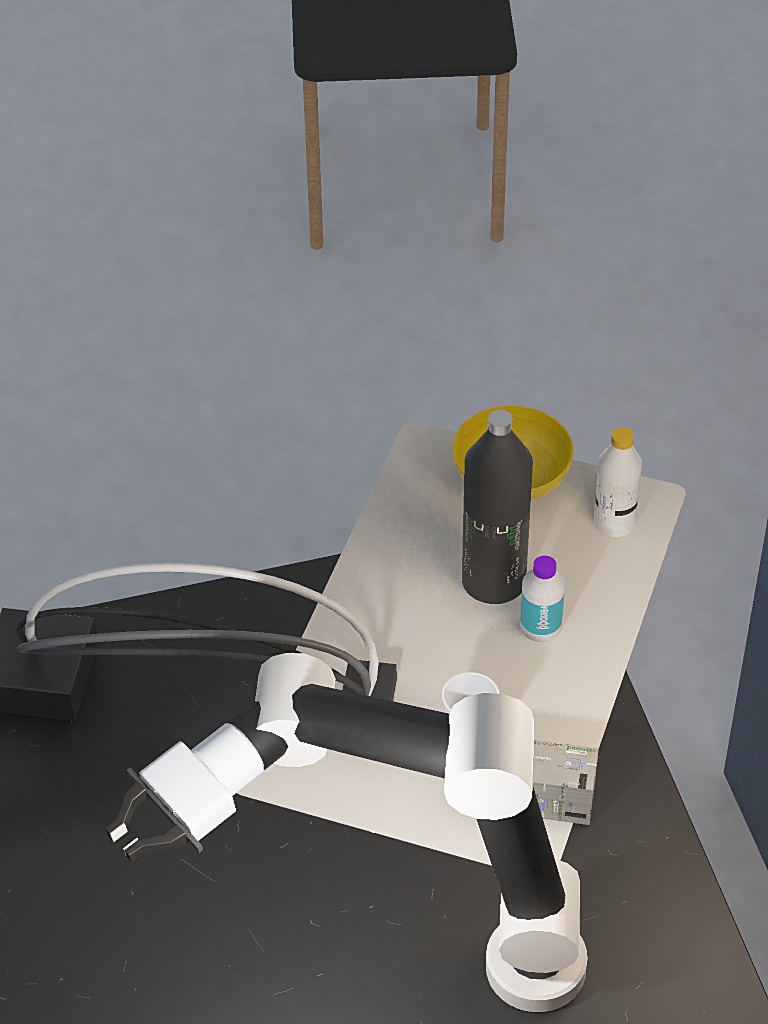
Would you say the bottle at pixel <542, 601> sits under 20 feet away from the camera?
yes
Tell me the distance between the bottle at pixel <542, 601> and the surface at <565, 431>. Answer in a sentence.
I get 1.1 feet.
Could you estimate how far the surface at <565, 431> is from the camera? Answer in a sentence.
The depth is 10.2 feet.
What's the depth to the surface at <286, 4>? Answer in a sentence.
I'd say 17.2 feet.
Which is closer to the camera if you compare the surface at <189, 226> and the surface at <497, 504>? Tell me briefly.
The surface at <497, 504>.
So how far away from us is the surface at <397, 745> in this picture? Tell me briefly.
Somewhere near 7.8 feet.
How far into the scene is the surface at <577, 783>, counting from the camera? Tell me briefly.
Close to 8.8 feet.
